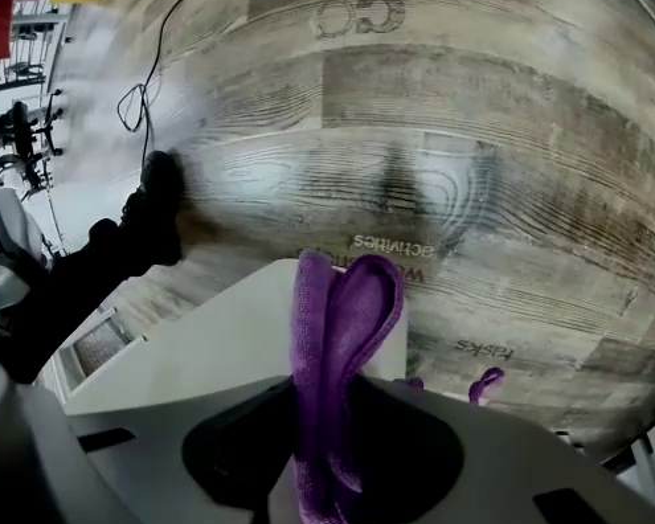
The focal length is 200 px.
the folded purple cloth @ column 339, row 335 vs point column 450, row 369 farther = Point column 450, row 369.
point column 364, row 187 range from camera = 23.4 centimetres.
extra depth of point column 469, row 351 over point column 434, row 205 = 4.6 centimetres.
point column 271, row 110 observed depth = 23.4 centimetres.
